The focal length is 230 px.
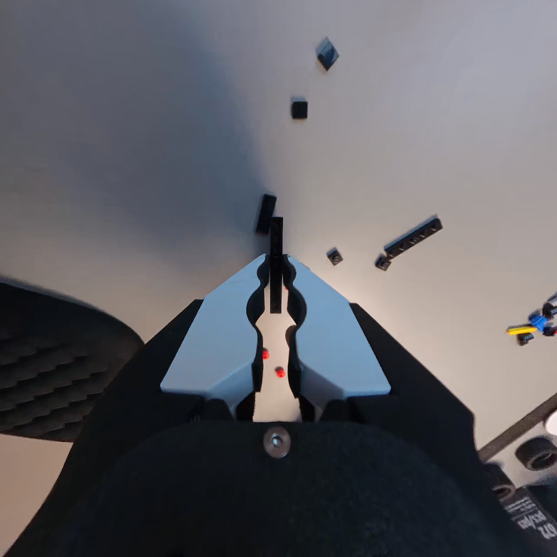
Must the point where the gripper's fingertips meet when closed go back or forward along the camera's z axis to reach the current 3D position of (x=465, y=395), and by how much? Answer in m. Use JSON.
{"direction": "forward", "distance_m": 0.085}

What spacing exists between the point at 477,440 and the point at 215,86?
1.376 feet

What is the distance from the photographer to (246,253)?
0.160m

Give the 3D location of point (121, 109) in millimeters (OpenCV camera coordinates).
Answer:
(-82, -89, 122)

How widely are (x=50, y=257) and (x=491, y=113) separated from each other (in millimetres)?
283

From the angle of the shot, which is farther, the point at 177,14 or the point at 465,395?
the point at 465,395

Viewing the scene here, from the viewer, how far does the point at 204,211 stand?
0.147m

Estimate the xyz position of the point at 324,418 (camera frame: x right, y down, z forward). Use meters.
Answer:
(0.011, 0.034, 0.057)

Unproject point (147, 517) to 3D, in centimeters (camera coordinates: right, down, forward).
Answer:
(-2.2, 4.1, 4.0)

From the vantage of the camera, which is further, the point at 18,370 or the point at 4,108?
the point at 18,370

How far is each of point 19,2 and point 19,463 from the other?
346 millimetres

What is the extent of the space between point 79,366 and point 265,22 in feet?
0.758

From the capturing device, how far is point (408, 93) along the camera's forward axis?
0.426 ft

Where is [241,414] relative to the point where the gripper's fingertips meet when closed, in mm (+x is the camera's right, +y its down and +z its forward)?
(-34, 140, 63)

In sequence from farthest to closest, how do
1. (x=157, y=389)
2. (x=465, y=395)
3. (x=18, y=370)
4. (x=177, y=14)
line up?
(x=465, y=395), (x=18, y=370), (x=177, y=14), (x=157, y=389)

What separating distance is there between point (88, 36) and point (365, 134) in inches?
5.74

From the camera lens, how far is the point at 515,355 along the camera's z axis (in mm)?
220

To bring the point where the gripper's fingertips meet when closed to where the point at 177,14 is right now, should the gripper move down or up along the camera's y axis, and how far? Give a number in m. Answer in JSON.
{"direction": "up", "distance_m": 0.109}

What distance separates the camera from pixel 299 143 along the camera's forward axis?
5.34 inches

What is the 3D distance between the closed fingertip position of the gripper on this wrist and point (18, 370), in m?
0.192

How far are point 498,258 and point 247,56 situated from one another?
0.705ft

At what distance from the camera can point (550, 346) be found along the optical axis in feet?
0.719

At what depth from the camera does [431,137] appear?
14.0 centimetres

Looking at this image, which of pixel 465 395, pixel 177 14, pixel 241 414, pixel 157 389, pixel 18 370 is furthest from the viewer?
pixel 465 395

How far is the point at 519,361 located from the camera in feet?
0.735

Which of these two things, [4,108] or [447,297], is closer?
[4,108]

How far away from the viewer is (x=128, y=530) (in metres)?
0.039
